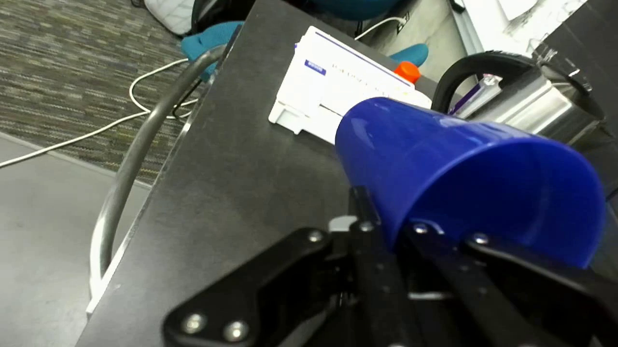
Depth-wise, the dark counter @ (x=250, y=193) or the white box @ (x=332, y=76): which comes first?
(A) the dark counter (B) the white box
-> A
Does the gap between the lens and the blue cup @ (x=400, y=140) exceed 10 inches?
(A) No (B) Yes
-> A
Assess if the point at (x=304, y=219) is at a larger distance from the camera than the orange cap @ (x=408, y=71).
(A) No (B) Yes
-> A
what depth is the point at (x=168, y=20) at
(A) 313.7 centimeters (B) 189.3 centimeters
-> B
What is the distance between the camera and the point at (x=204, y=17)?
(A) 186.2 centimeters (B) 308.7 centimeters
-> A
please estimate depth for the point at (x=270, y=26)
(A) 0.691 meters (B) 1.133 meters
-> A
